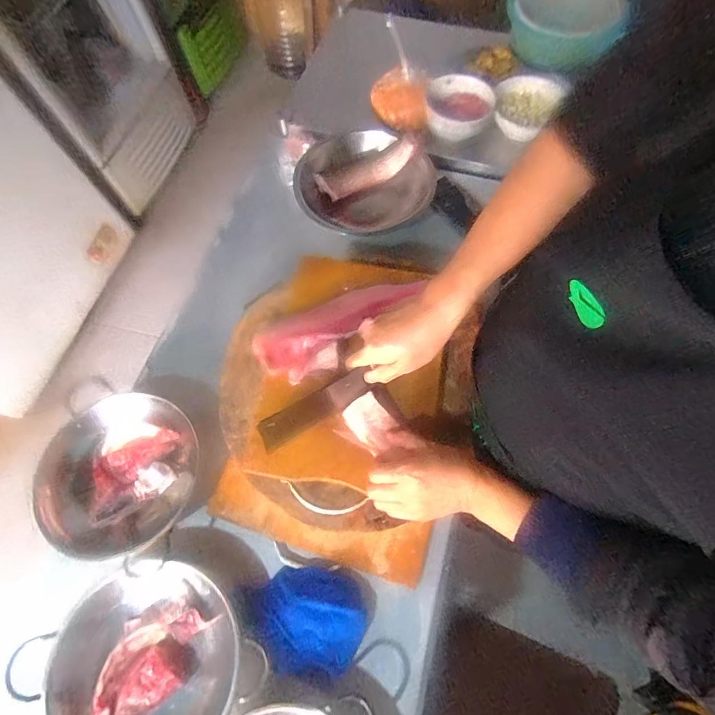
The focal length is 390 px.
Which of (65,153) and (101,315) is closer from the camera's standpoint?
(65,153)

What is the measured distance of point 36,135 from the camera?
1099 mm

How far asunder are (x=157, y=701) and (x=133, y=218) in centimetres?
151.4

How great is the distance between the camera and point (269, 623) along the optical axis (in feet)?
1.82

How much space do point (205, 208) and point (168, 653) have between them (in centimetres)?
160.3

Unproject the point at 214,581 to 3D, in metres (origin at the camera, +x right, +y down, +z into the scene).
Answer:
(-0.204, 0.320, 0.571)

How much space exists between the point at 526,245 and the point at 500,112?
0.57m

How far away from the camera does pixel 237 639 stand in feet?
1.77

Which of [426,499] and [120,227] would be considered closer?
[426,499]

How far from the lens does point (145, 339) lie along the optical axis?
1729 mm

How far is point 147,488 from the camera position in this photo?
2.019 feet

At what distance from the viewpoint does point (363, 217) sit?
32.24 inches

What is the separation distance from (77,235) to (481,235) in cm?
152.3

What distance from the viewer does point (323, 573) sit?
0.59 metres

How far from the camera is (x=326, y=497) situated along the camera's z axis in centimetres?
52.6

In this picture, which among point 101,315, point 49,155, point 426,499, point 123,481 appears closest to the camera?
point 426,499

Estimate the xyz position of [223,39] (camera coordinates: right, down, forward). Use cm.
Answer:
(-49.2, -117.5, 143.2)

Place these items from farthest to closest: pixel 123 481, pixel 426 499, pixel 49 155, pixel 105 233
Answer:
1. pixel 105 233
2. pixel 49 155
3. pixel 123 481
4. pixel 426 499

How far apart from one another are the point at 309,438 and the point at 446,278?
28.1cm

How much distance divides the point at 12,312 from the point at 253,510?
4.399ft

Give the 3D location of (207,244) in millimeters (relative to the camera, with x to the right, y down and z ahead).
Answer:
(-686, -518, 1796)

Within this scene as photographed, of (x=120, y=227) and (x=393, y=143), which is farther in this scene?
(x=120, y=227)

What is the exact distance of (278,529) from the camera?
598 mm
